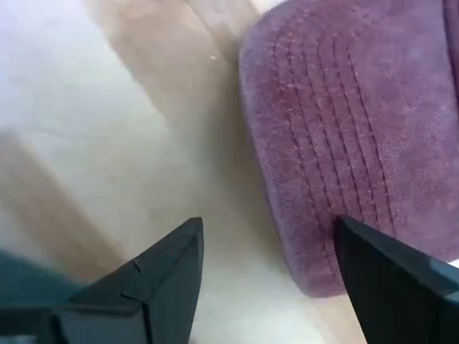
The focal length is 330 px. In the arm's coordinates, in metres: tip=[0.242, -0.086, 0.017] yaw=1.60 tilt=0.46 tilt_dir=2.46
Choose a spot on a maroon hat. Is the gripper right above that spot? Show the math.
Maroon hat: pixel (404, 90)
Where the gripper would land: (247, 220)
Offset right in the image ~ 0.043 m
Offset up in the image ~ 0.049 m
Image right, in the arm's axes = (cos(yaw), sin(yaw)) = (cos(1.60), sin(1.60)) = (-0.029, 1.000)
Image up, in the arm's axes = (-sin(yaw), cos(yaw)) = (-1.000, -0.029)
Move = offset right * image right + offset up * image up = 0.043 * (-0.029, 1.000) + 0.049 * (-1.000, -0.029) = (-0.050, 0.042) m
Goal = tip + move = (0.242, -0.086) + (-0.050, 0.042) = (0.192, -0.044) m
Length of the move = sqrt((-0.050)**2 + 0.042**2) = 0.065 m
Lined up (within 0.02 m)? 0.065 >= 0.02, so no
